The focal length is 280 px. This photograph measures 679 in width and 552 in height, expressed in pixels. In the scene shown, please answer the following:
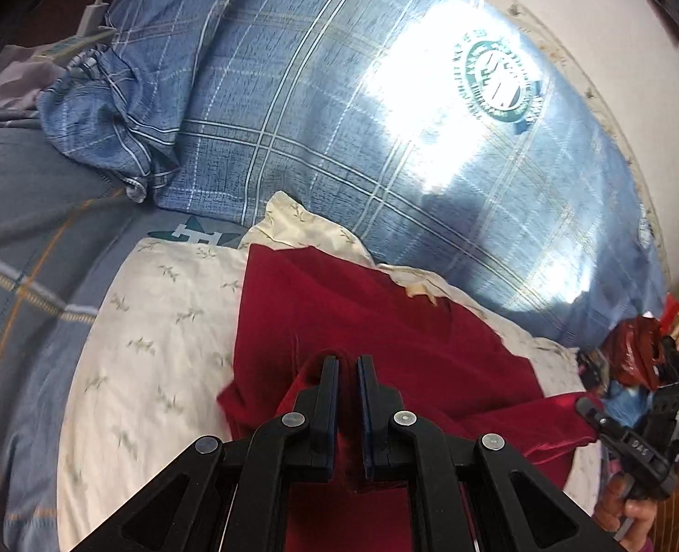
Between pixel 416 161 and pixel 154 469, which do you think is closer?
pixel 154 469

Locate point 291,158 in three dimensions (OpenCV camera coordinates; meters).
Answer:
(-0.059, -0.145, 0.327)

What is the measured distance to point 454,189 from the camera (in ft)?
1.252

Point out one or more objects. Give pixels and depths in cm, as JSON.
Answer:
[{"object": "cream pillow", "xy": [159, 326], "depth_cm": 22.1}]

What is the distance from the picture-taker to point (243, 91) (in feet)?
0.974

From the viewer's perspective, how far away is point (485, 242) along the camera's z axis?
0.422 metres

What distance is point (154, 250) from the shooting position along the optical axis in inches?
11.04

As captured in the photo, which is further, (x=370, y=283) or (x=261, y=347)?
(x=370, y=283)

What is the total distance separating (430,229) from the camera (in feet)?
1.323

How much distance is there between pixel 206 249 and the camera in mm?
305

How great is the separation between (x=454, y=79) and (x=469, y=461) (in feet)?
1.423

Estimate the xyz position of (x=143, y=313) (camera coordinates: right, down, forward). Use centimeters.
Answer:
(-18.7, 3.3, 22.4)

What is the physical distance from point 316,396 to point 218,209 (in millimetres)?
352

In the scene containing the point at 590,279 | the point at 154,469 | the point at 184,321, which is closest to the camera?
the point at 154,469

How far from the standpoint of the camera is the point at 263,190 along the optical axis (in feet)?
1.189

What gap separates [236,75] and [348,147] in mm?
184

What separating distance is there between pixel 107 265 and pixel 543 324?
802mm

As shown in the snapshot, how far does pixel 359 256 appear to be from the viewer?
40.3cm
